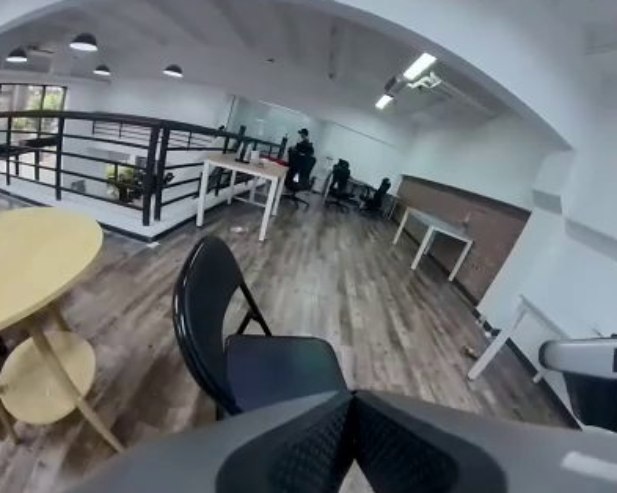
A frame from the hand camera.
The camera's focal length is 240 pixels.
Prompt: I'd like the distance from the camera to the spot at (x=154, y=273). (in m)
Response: 1.61 m

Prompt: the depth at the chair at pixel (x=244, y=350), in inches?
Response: 29 in

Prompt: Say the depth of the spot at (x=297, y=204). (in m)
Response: 4.92 m

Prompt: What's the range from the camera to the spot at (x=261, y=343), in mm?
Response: 794 mm

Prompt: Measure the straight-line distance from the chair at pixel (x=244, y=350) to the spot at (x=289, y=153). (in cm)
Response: 410 cm

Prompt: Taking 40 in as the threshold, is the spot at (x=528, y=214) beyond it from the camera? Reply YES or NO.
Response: YES

